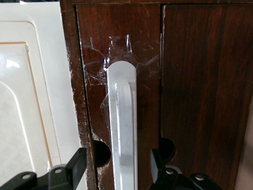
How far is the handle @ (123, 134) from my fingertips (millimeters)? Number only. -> 29
